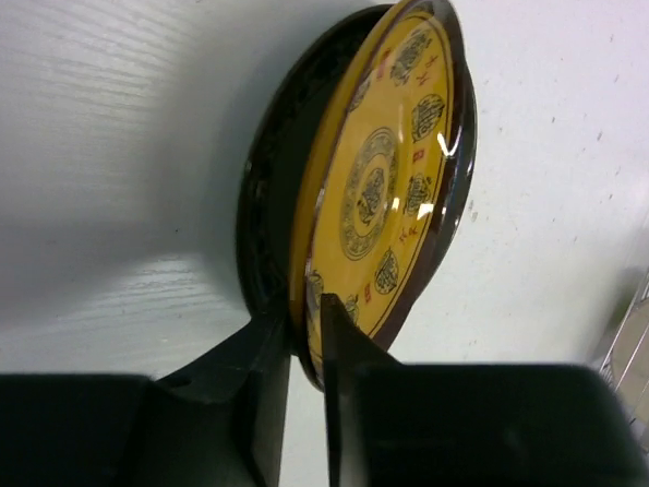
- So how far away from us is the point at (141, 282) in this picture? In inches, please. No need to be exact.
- 6 in.
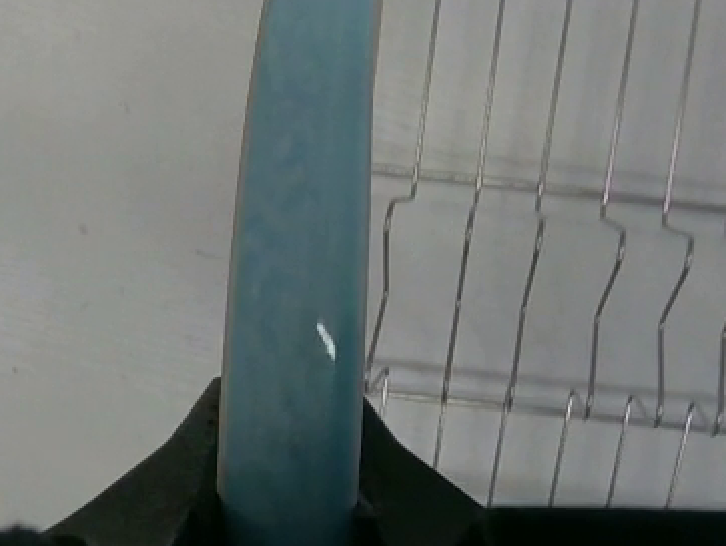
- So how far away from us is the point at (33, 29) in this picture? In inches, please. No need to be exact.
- 14 in.
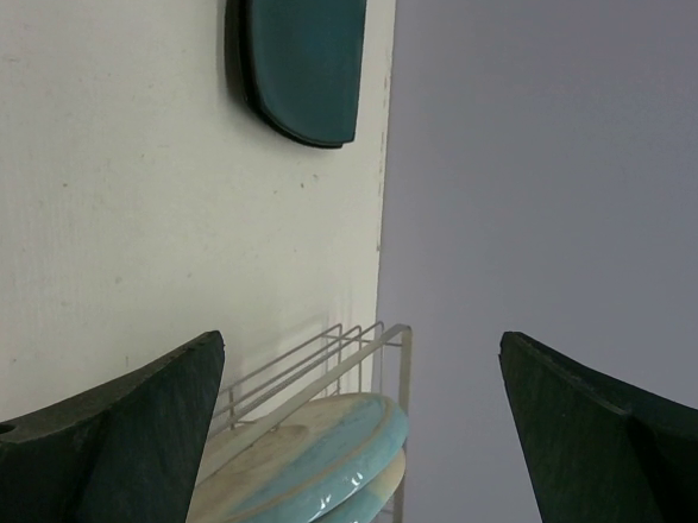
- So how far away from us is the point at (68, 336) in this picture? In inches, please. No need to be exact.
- 12 in.
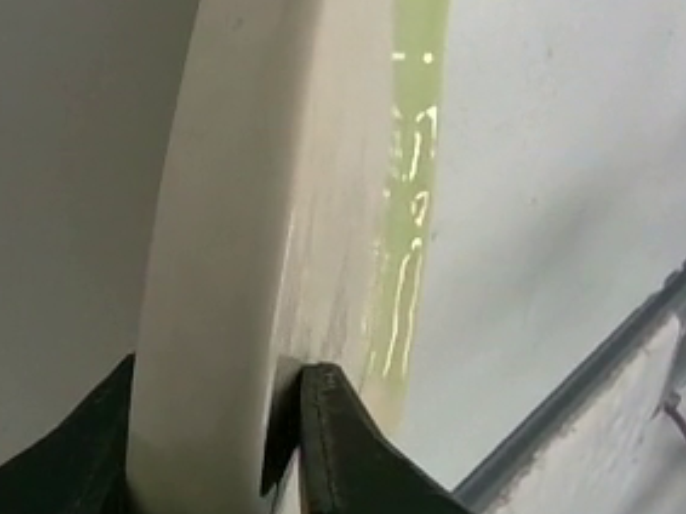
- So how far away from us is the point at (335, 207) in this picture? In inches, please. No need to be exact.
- 7 in.
